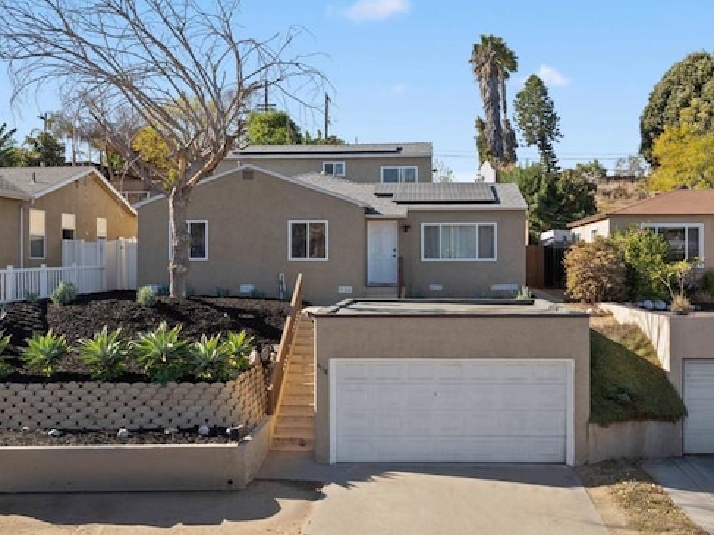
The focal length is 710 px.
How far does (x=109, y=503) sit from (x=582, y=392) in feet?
26.2

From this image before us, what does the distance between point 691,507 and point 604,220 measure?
1568 centimetres

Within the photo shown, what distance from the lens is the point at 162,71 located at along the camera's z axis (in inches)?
667

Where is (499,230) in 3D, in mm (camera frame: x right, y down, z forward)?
(4386, -1133, 22404)

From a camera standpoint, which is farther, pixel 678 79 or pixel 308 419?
pixel 678 79

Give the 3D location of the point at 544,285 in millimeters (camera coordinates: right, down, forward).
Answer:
(7533, 711, 29235)

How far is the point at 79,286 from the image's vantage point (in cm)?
1988

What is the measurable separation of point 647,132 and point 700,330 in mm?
46206

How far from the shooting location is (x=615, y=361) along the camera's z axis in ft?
46.5

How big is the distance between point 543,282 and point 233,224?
1420 cm

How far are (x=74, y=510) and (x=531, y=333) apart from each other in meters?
7.90

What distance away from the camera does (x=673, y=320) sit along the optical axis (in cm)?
1367

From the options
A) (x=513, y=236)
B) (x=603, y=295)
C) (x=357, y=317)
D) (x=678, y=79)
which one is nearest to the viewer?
(x=357, y=317)

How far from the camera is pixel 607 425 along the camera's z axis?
12.7m

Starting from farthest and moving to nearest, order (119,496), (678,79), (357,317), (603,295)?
(678,79), (603,295), (357,317), (119,496)

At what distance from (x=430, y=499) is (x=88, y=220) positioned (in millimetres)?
18264

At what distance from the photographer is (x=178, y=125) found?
58.1ft

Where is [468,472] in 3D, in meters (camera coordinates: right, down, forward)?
(1.85, 3.42, 12.00)

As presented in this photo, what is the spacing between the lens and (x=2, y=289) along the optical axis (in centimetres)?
1641

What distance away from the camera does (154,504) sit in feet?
33.4

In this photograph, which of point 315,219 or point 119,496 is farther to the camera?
point 315,219

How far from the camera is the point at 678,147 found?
4110cm

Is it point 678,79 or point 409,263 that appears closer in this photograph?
point 409,263
